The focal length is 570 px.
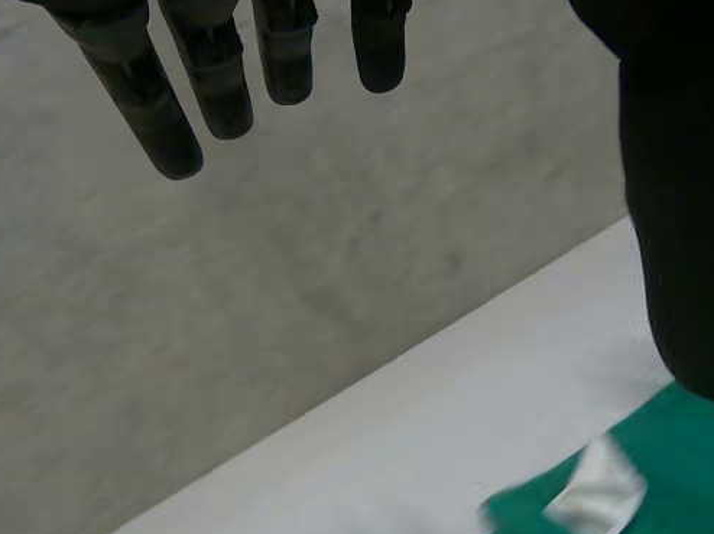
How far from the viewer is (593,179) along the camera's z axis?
82.0 centimetres

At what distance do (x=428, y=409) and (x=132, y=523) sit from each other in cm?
33.1

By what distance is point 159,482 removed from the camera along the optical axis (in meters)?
0.600

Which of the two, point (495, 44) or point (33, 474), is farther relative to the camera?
point (495, 44)

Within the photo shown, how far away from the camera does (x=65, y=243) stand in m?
0.592

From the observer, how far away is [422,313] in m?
0.715

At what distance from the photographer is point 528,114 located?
2.585 ft

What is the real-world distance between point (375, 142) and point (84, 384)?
16.63 inches

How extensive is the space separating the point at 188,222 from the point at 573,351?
1.368ft

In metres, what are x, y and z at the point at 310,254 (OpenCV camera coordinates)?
(-0.054, -0.014, 0.672)

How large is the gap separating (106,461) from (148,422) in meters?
0.054

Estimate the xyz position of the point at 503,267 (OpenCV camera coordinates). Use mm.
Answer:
(199, 1, 759)

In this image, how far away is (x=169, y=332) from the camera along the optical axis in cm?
61.7

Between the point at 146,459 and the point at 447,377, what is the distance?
1.073 feet

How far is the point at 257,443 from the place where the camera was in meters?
0.630

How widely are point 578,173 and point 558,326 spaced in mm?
360

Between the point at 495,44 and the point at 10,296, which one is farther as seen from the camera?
the point at 495,44

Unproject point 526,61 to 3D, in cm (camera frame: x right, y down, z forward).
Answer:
(23.8, -28.7, 79.3)

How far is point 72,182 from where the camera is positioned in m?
0.598

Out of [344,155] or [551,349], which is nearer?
[551,349]

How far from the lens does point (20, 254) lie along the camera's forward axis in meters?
0.578
